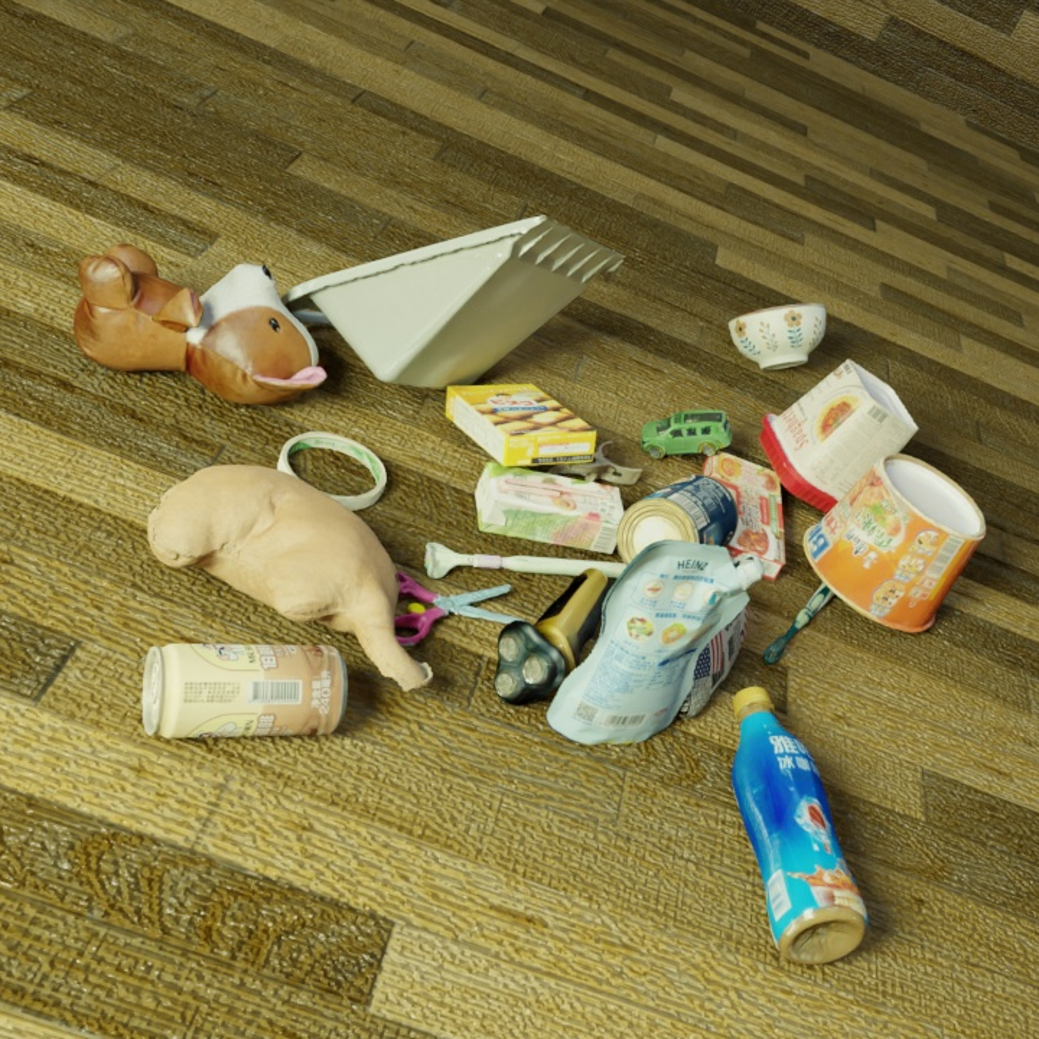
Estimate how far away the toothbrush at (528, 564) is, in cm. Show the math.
Edge pixels: (423, 564), (623, 564)
True size parallel to the image plane ≈ 16.4 cm
Apparent size = 623 - 423 = 200 px
Focal length ≈ 1320 px
Depth = focal length · true size / apparent size = 1320 · 16.4 / 200 = 108.2 cm
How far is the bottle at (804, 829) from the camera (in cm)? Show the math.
Edge pixels: (742, 690), (832, 961)
True size parallel to the image plane ≈ 20.6 cm
Apparent size = √((832 - 742)² + (961 - 690)²) = 286 px
Depth = focal length · true size / apparent size = 1320 · 20.6 / 286 = 95.1 cm
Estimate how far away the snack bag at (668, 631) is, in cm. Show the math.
Edge pixels: (709, 544), (582, 743)
True size parallel to the image plane ≈ 16.7 cm
Apparent size = √((709 - 582)² + (743 - 544)²) = 236 px
Depth = focal length · true size / apparent size = 1320 · 16.7 / 236 = 93.4 cm
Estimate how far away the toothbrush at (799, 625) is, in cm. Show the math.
Edge pixels: (829, 587), (765, 663)
True size parallel to the image plane ≈ 9.0 cm
Apparent size = √((829 - 765)² + (663 - 587)²) = 99 px
Depth = focal length · true size / apparent size = 1320 · 9.0 / 99 = 120.0 cm
